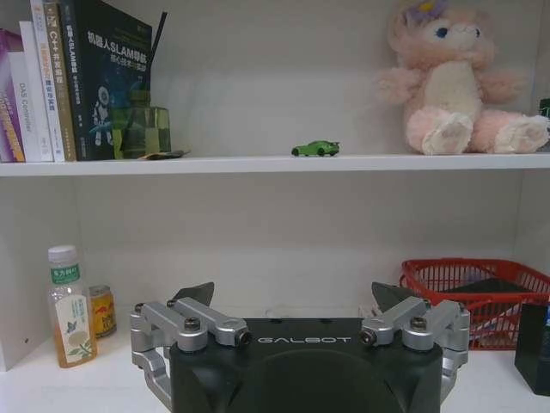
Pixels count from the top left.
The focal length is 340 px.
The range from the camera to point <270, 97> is 68.4 cm.
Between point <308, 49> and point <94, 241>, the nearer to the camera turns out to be point <308, 49>.
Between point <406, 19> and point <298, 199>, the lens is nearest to point <406, 19>.
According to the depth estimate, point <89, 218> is 75.4 cm from the camera.
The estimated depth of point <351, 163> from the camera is 46.9 cm.
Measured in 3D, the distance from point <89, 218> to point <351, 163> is 60.0 cm.
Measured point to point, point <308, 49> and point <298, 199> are 29.9 cm apart.
